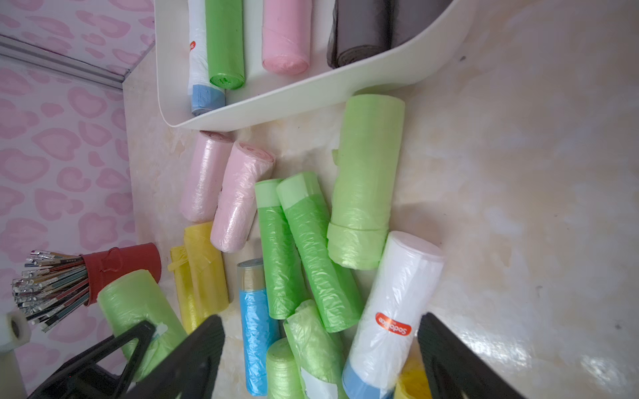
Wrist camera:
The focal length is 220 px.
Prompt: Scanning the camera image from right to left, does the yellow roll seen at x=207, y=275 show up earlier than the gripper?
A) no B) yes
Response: A) no

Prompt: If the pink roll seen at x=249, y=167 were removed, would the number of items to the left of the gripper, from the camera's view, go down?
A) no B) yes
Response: B) yes

